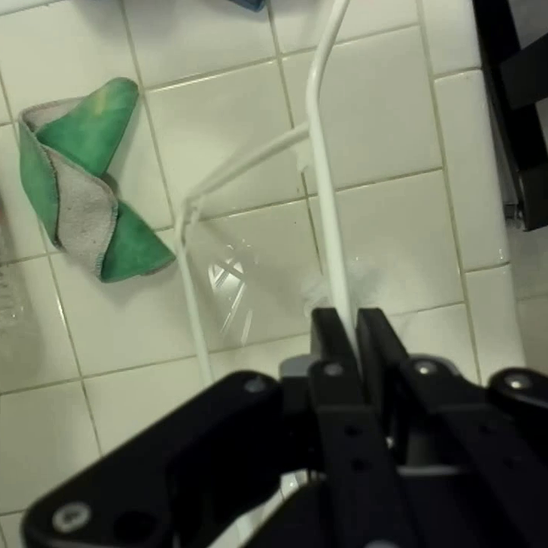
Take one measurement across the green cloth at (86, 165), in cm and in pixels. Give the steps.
Actual size ≈ 15.0 cm
Endpoints: (72, 99), (111, 281)
Size in the image = sqrt((111 - 72)^2 + (281 - 99)^2) = 186 px
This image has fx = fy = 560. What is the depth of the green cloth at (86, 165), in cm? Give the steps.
Distance from the camera = focal length * actual size / size in the image = 560 * 15.0 / 186 = 45.2 cm
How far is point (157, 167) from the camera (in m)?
0.458
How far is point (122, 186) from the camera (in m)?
0.461
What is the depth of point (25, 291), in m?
0.479
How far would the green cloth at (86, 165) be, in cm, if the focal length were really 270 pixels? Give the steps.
Distance from the camera = focal length * actual size / size in the image = 270 * 15.0 / 186 = 21.8 cm
